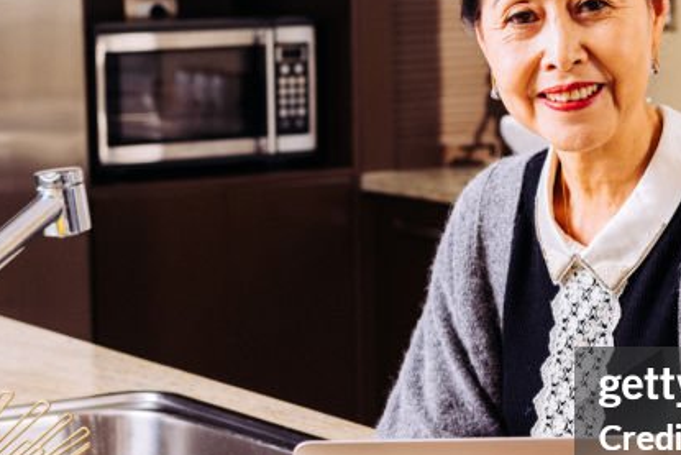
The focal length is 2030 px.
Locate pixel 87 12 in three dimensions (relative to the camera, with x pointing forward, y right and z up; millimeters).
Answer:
(4886, -604, 514)

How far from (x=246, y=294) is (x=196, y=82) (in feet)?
1.62

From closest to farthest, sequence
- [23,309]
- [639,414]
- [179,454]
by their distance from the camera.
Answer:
[639,414] < [179,454] < [23,309]

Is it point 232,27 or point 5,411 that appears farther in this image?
point 232,27

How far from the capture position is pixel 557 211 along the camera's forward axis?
2134 millimetres

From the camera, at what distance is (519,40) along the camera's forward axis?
2.03 m

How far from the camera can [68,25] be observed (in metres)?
4.20

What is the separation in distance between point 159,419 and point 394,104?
96.5 inches

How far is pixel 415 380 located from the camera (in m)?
2.17

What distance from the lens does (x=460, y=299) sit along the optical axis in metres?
2.14

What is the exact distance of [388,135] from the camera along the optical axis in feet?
15.7

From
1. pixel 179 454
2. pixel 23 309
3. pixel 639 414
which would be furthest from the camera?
pixel 23 309

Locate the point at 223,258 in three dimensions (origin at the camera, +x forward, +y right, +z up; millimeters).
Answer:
(4566, -260, -70)

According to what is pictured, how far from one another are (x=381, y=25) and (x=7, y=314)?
114 centimetres

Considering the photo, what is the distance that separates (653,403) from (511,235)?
27cm

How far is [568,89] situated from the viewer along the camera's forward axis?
2013 millimetres

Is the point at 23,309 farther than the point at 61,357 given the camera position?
Yes

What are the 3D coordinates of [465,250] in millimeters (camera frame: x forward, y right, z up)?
(2157, 132, -24)

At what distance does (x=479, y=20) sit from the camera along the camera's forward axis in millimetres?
2111

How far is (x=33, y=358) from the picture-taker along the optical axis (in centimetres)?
278

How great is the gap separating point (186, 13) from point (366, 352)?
959mm

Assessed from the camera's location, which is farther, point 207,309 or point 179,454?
point 207,309

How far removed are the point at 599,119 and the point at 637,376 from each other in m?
0.26
